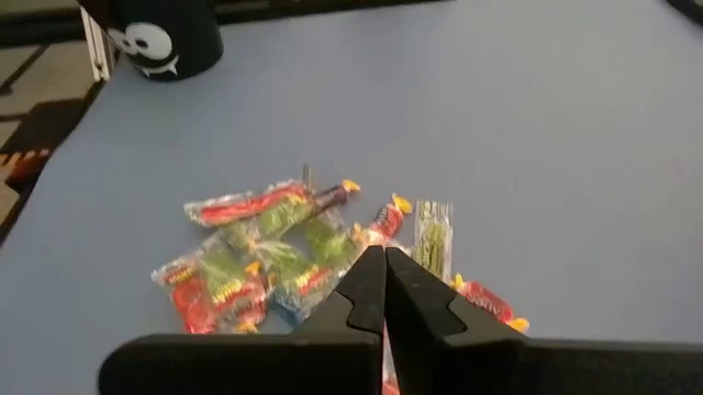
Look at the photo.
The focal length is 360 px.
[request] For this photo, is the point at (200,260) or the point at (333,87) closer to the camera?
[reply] Pretty sure it's the point at (200,260).
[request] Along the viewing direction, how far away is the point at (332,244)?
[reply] Estimated at 0.253 m.
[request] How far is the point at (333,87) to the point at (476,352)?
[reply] Around 0.373 m.
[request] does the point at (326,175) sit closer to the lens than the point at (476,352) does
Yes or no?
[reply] No
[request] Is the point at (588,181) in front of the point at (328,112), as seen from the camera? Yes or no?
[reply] Yes
